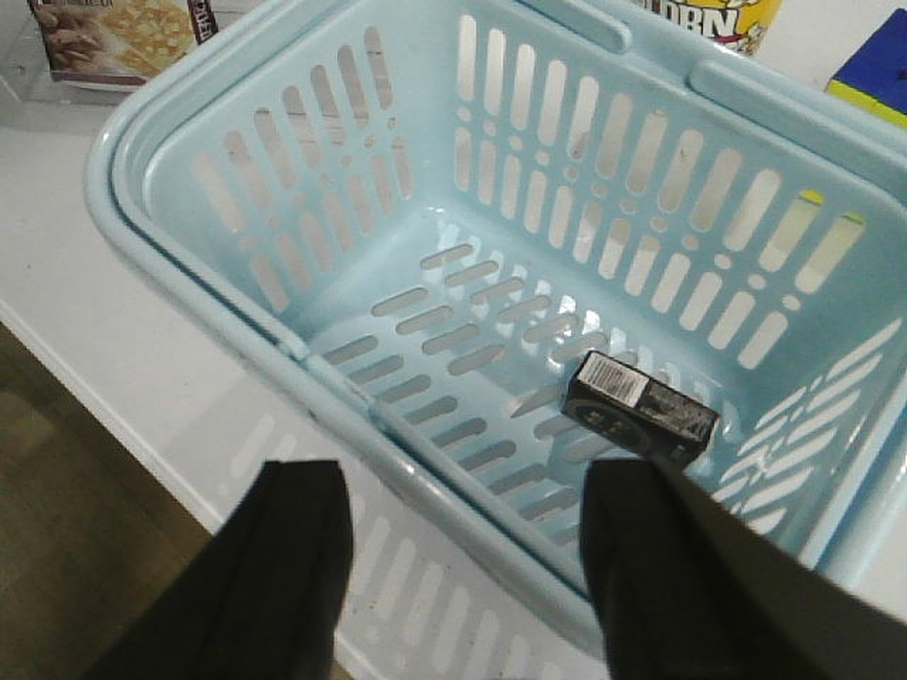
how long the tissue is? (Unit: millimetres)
about 73 millimeters
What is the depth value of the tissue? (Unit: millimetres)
about 354 millimeters
